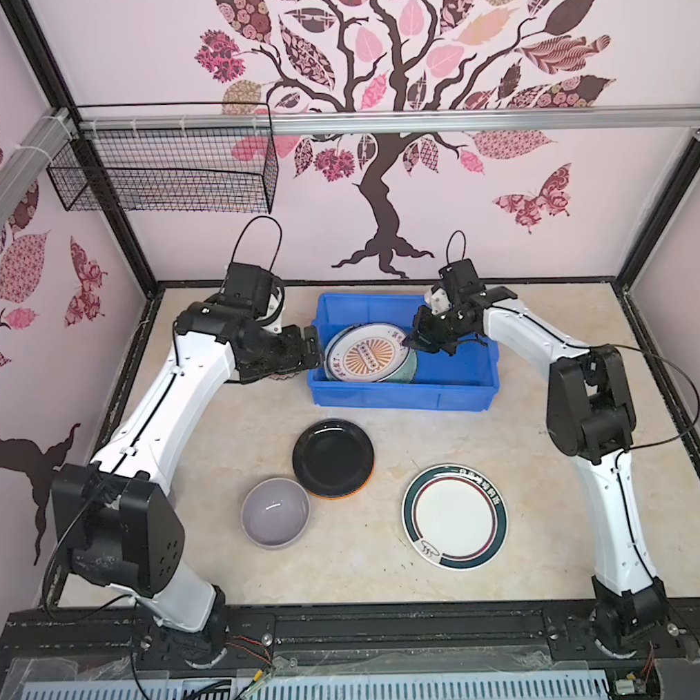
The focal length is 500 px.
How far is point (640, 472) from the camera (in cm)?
92.2
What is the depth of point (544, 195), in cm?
112.2
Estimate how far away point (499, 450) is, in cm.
95.7
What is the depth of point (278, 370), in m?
0.74
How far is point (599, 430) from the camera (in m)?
0.63
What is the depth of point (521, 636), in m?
0.77
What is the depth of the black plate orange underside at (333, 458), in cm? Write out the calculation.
Endpoints: (303, 428), (363, 488)
True size ≈ 15.6 cm
Size in pixels = √((363 − 303)² + (488 − 428)²) = 85 px
Distance = focal length × true size / size in pixels = 500 × 15.6 / 85 = 91.8 cm
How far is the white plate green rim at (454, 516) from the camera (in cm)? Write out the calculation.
Endpoints: (415, 555), (492, 478)
True size ≈ 19.1 cm
Size in pixels = √((492 − 415)² + (555 − 478)²) = 109 px
Distance = focal length × true size / size in pixels = 500 × 19.1 / 109 = 87.6 cm
